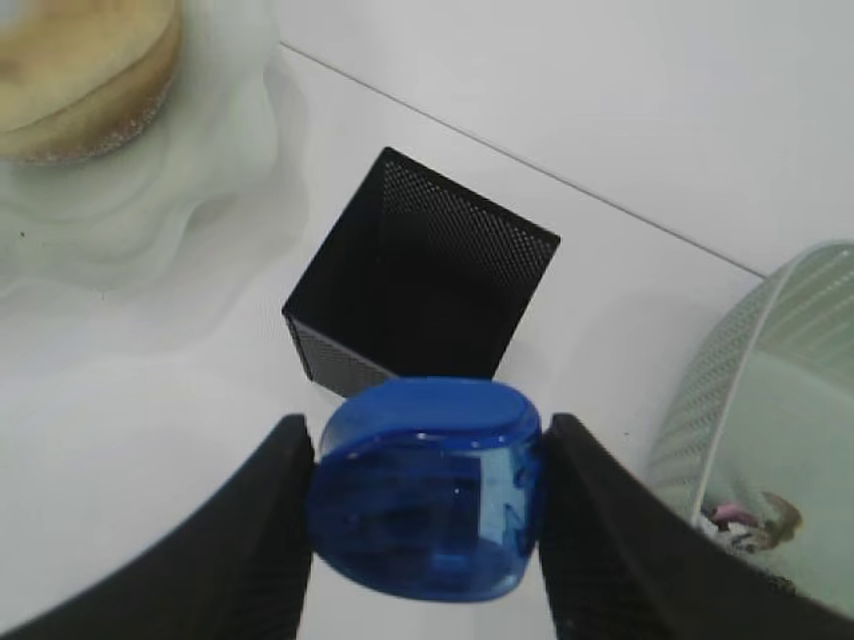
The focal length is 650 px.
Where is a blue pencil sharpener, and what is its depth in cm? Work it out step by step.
Location: (424, 496)
Opposite edges: (310, 490), (542, 490)
Size in pixels = 542 - 310 = 232 px
Real size ≈ 3.8 cm
Distance from the camera = focal length × real size / size in pixels = 650 × 3.8 / 232 = 10.6 cm
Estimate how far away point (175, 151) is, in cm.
34.8
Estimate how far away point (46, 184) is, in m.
0.33
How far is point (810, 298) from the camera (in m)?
0.29
